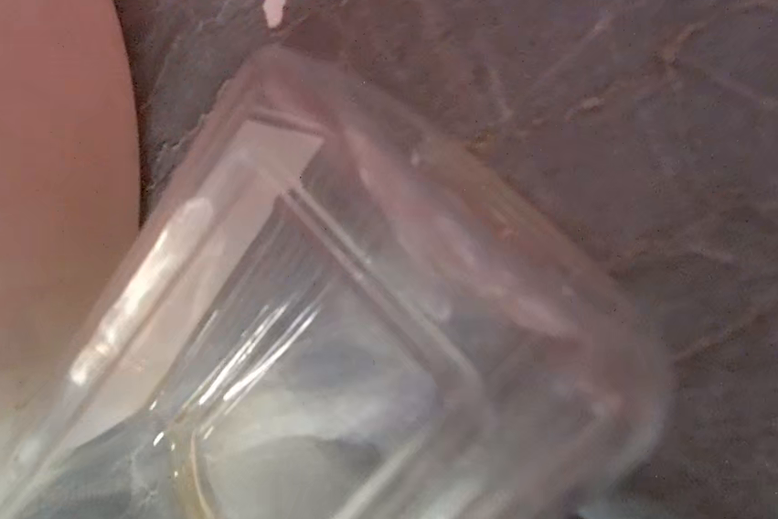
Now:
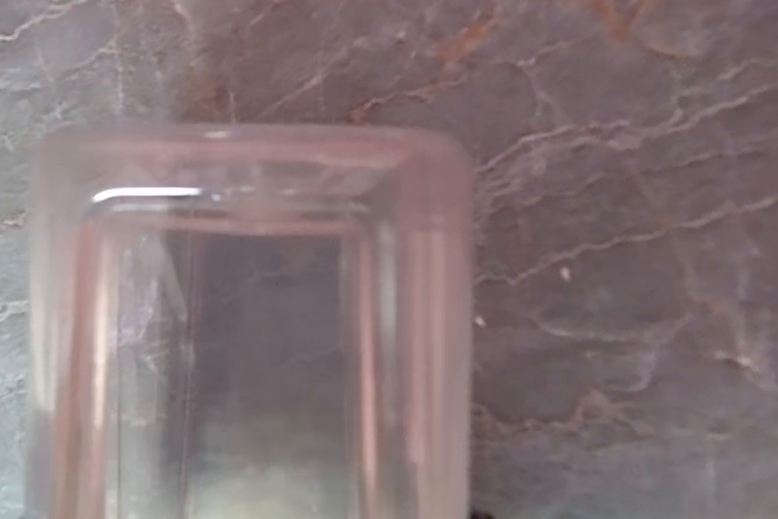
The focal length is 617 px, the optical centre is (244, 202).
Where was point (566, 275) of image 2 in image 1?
out of view
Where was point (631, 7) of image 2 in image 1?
out of view
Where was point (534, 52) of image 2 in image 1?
out of view
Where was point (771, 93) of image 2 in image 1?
out of view
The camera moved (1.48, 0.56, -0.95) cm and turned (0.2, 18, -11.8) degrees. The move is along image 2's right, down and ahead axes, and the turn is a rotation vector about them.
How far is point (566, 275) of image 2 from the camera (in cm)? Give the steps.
In image 1: out of view, so can't triangulate
Depth ≈ 11.9 cm
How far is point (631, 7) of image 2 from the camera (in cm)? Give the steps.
In image 1: out of view, so can't triangulate
Depth ≈ 11.9 cm
